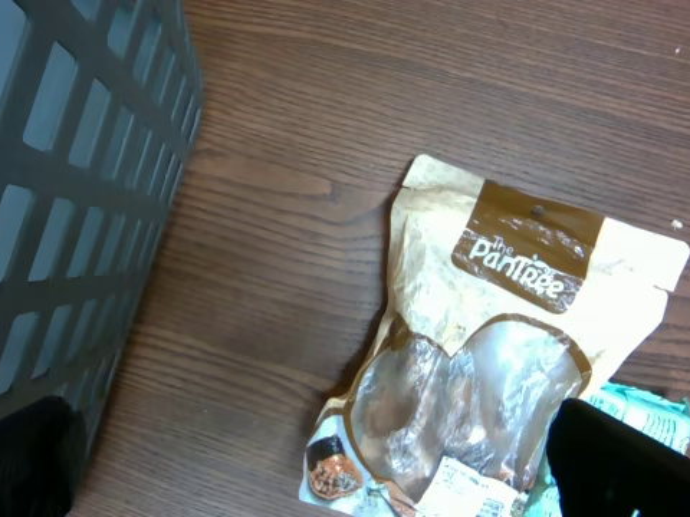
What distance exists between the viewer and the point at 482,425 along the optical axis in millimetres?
269

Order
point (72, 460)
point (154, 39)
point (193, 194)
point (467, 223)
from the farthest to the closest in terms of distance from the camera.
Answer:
point (193, 194) > point (467, 223) > point (154, 39) > point (72, 460)

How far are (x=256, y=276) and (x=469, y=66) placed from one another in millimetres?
193

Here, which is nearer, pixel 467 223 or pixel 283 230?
pixel 467 223

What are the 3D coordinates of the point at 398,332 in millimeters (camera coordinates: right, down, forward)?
(30, 42, 272)

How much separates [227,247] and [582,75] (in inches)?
10.01

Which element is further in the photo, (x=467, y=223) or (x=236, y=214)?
(x=236, y=214)

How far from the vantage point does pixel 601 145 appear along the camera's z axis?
1.026ft

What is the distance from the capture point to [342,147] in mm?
304

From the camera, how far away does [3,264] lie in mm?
121

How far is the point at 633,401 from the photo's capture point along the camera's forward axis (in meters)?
0.28

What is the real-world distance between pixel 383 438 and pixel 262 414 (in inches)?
3.12

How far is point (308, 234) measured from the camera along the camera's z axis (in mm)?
301

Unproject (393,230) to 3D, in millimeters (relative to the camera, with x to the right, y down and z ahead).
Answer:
(28, -17, 283)

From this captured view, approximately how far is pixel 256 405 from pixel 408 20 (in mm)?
269

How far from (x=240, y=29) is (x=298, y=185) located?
0.366 feet

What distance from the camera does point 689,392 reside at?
0.31 meters

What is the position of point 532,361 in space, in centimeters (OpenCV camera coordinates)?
(10.4, 5.7, 27.0)

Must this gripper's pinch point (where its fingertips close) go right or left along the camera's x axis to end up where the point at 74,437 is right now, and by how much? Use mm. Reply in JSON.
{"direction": "left", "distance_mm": 44}

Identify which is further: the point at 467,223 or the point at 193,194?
the point at 193,194

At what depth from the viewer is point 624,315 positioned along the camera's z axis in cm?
26.9

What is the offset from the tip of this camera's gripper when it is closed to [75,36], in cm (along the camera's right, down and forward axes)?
(-6.3, -9.5, 2.6)

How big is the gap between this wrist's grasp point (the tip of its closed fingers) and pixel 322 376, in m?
0.21

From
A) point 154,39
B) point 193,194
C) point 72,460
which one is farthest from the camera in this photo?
point 193,194

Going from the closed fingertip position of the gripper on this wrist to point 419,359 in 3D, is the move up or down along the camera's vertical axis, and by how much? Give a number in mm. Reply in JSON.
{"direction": "down", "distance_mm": 23}

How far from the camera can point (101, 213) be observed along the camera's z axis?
178mm

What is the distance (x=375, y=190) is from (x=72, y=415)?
0.24m
